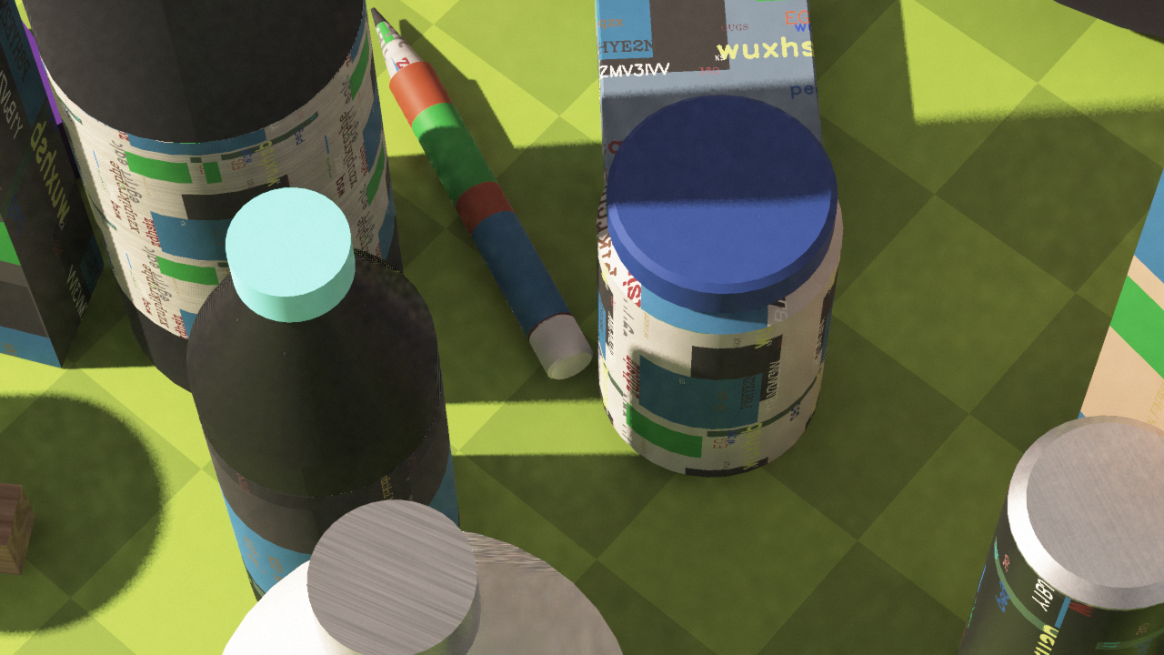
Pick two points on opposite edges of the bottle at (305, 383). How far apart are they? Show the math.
True size ≈ 6.3 cm
Edge pixels: (198, 416), (436, 343)
Apparent size = √((436 − 198)² + (416 − 343)²) = 249 px
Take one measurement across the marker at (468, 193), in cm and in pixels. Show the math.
True size ≈ 1.5 cm
Edge pixels: (452, 203), (494, 179)
Apparent size = √((494 − 452)² + (203 − 179)²) = 48 px
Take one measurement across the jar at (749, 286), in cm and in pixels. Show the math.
True size ≈ 6.6 cm
Edge pixels: (597, 286), (835, 286)
Apparent size = 835 − 597 = 238 px
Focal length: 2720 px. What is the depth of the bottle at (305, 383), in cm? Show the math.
Depth = focal length × true size ÷ apparent size = 2720 × 6.3 ÷ 249 = 68.8 cm
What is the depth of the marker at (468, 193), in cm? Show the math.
Depth = focal length × true size ÷ apparent size = 2720 × 1.5 ÷ 48 = 85.0 cm
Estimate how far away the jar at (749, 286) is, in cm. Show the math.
Depth = focal length × true size ÷ apparent size = 2720 × 6.6 ÷ 238 = 75.4 cm
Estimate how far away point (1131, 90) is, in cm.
89.2
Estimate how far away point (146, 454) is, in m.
0.834
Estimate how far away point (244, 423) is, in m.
0.683
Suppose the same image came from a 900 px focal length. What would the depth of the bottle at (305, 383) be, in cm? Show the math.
Depth = focal length × true size ÷ apparent size = 900 × 6.3 ÷ 249 = 22.8 cm
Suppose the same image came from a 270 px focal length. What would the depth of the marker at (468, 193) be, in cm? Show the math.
Depth = focal length × true size ÷ apparent size = 270 × 1.5 ÷ 48 = 8.4 cm
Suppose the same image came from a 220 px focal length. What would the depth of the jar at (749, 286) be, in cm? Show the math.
Depth = focal length × true size ÷ apparent size = 220 × 6.6 ÷ 238 = 6.1 cm
